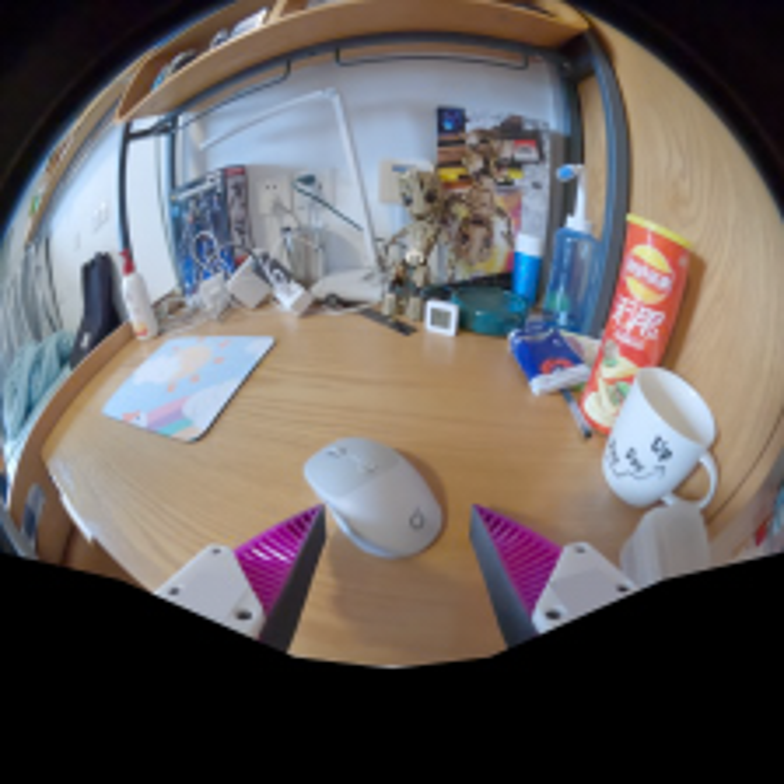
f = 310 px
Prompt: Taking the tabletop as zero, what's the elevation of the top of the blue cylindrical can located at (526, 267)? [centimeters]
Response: 12.7 centimetres

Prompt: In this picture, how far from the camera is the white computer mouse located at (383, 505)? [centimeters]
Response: 17.9 centimetres

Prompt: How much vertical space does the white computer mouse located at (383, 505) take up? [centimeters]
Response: 3.6 centimetres

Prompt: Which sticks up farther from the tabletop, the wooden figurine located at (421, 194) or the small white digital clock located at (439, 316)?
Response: the wooden figurine

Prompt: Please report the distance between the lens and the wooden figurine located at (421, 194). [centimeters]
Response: 38.1 centimetres

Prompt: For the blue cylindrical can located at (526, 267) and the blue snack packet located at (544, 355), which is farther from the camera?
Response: the blue cylindrical can

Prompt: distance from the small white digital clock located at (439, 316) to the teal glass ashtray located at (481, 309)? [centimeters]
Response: 6.1 centimetres

